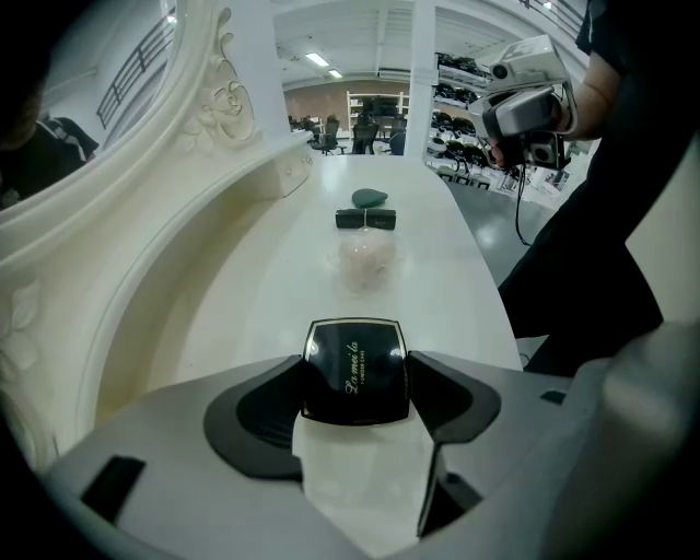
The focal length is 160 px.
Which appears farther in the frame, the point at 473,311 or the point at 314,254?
the point at 314,254

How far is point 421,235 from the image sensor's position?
20.0cm

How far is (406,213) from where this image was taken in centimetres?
23.1

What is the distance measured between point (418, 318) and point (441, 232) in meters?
0.135

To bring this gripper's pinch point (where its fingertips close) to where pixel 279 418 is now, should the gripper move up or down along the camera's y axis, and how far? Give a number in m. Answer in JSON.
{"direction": "down", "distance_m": 0.020}

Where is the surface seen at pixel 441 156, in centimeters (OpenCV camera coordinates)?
(126.4, -168.4, 185.1)

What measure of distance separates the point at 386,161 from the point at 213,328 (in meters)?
0.519

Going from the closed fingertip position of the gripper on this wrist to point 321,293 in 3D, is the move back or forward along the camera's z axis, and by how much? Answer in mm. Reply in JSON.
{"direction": "forward", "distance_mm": 44}

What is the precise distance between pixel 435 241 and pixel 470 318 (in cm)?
10.5

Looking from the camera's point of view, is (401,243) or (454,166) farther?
(454,166)

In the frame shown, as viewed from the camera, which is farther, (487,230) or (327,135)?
(327,135)

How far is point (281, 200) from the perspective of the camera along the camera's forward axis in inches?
10.84

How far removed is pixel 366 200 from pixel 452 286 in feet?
0.562

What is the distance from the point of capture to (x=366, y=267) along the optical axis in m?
0.168

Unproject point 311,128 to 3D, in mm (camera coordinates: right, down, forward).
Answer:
(-1013, -3761, 3294)

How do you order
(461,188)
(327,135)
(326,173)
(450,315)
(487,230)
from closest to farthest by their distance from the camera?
1. (450,315)
2. (326,173)
3. (487,230)
4. (461,188)
5. (327,135)

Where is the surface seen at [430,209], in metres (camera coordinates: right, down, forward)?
(0.126, -0.107, 0.239)

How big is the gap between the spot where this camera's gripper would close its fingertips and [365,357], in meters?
0.011

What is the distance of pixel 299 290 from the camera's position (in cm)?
15.6

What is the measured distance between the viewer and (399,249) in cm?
18.5

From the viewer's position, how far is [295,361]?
0.297 ft

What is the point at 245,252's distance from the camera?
0.641ft

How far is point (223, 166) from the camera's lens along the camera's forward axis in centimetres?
21.2

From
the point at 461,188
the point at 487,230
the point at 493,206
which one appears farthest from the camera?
the point at 461,188

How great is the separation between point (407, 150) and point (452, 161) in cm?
67.4

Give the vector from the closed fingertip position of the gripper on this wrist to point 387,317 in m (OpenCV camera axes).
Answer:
(0.023, -0.019, 0.025)

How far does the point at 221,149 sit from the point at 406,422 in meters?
0.441
